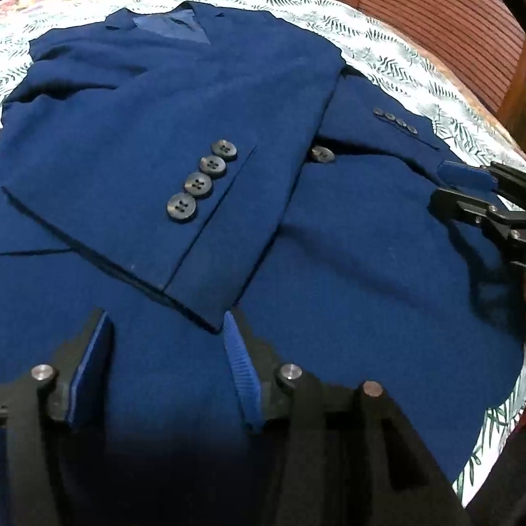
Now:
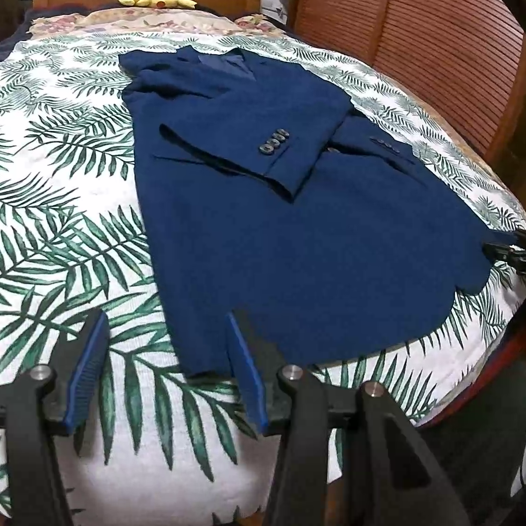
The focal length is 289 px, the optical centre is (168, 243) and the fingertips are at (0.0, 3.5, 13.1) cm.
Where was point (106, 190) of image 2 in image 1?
out of view
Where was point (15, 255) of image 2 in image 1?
out of view
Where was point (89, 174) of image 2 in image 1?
out of view
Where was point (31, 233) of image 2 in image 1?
out of view
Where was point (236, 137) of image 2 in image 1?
[125, 190]
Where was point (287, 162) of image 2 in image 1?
[221, 233]
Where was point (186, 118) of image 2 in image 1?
[47, 155]
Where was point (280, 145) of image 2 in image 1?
[212, 187]
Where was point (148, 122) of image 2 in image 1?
[2, 172]
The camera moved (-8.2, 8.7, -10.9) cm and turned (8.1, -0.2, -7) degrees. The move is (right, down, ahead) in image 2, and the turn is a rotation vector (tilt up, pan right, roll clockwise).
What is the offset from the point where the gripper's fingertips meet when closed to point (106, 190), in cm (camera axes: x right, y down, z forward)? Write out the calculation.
In image 1: out of view, so can't triangulate
Depth ≈ 22.6 cm
Right of the camera ≈ -5.0 cm
Down from the camera ≈ -4.3 cm
From the fingertips = (right, down, depth) − fingertips = (-5.0, -4.3, 22.6) − (0.0, 3.5, 13.1) = (-5.0, -7.8, 9.5) cm
Is that point where the fingertips would close? no
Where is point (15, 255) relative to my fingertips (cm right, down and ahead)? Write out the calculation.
In image 1: out of view, so can't triangulate
Depth ≈ 16.6 cm
Right of the camera ≈ -9.8 cm
Down from the camera ≈ 0.8 cm
From the fingertips = (right, down, depth) − fingertips = (-9.8, 0.8, 16.6) − (0.0, 3.5, 13.1) = (-9.8, -2.7, 3.5) cm
Is that point where the fingertips would close? no
